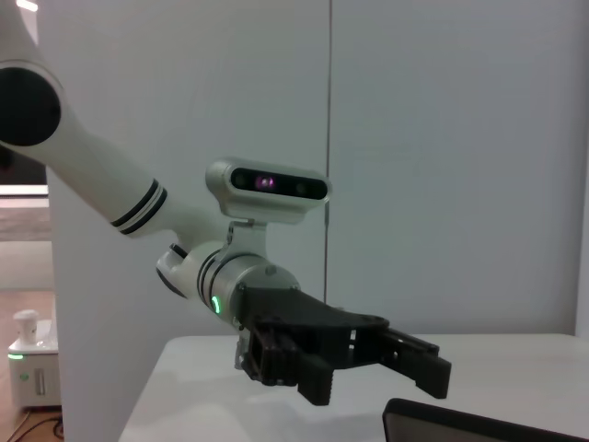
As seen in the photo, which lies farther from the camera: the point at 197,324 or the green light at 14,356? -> green light at 14,356
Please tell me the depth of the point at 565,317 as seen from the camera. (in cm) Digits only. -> 88.8
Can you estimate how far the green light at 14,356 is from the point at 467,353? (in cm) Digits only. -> 193.6
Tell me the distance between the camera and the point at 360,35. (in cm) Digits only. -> 74.9
